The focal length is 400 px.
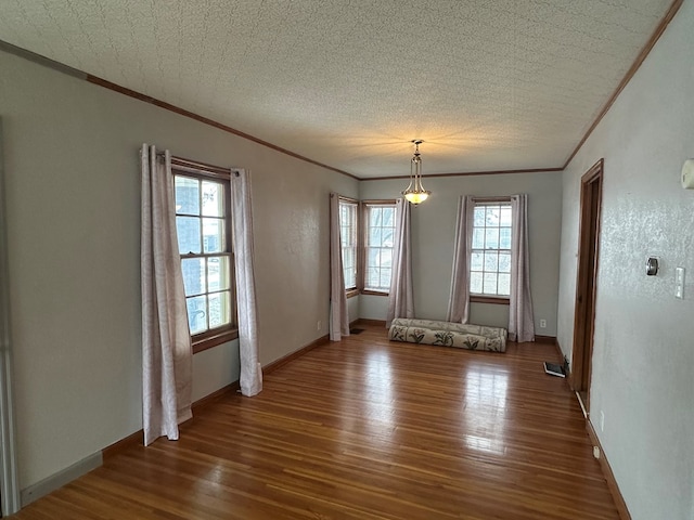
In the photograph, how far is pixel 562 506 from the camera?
2.27m

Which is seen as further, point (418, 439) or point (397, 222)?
point (397, 222)

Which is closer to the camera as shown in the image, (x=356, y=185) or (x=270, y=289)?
(x=270, y=289)

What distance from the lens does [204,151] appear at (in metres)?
3.43

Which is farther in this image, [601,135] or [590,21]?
[601,135]

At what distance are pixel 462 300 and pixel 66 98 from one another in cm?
537

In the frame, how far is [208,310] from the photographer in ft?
12.0

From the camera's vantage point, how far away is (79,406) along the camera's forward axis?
2533 millimetres

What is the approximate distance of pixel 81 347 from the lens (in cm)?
254

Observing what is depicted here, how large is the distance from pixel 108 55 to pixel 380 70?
4.97 ft

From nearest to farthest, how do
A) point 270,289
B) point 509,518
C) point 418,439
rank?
point 509,518
point 418,439
point 270,289

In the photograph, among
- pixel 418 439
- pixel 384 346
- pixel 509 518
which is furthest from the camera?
pixel 384 346

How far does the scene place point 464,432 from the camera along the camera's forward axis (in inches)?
123

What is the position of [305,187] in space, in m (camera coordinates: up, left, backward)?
(0.91, 0.53, -5.06)

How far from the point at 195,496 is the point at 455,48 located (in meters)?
2.90

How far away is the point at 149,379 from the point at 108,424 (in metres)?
0.36

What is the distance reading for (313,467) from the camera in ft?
8.71

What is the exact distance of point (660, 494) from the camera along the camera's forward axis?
1669 mm

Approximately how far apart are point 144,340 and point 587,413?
350 centimetres

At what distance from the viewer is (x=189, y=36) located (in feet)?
6.48

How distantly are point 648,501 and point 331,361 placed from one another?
11.4 feet

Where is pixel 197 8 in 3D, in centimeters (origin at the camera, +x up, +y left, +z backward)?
(109, 64, -172)

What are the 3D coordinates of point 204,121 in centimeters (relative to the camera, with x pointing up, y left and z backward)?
(117, 121, -340)
